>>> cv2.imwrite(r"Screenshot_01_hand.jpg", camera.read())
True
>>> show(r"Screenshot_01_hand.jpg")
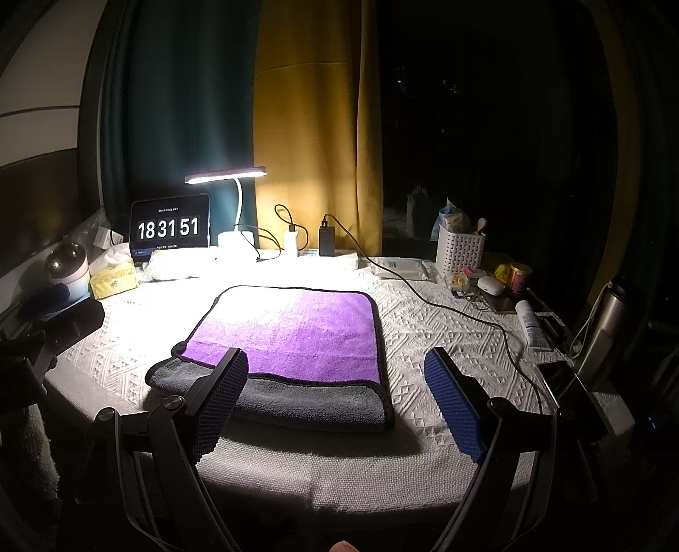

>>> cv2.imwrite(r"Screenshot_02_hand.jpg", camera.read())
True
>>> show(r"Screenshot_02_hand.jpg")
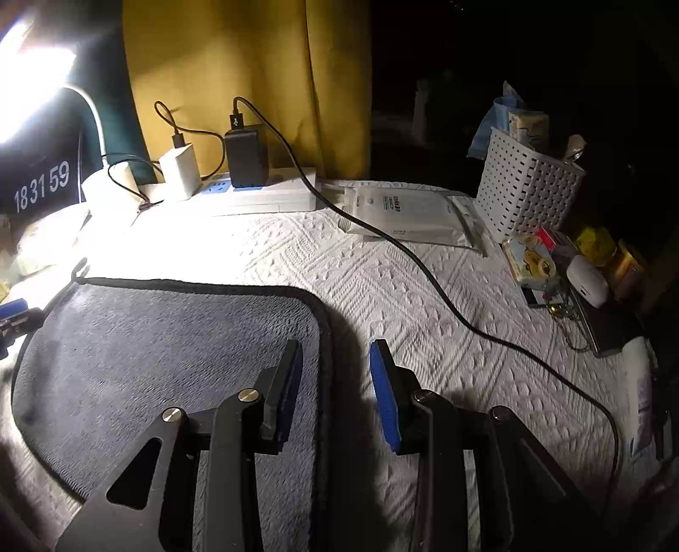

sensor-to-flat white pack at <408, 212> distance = 249 millimetres
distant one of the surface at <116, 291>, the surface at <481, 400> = The surface at <116, 291>
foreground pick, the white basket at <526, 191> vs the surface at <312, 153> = The white basket at <526, 191>
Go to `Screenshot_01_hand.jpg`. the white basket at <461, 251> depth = 543 millimetres
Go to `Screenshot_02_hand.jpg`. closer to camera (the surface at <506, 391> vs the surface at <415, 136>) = The surface at <506, 391>
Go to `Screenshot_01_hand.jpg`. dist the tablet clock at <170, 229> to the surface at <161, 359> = 417 millimetres
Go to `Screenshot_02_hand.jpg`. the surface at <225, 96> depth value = 225 millimetres
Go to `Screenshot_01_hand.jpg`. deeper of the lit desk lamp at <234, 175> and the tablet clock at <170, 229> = The tablet clock
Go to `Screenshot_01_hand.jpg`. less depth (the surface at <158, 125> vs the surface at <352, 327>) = The surface at <352, 327>
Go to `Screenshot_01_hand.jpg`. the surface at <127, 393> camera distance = 230 millimetres
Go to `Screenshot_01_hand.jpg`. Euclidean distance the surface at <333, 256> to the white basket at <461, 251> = 297 millimetres
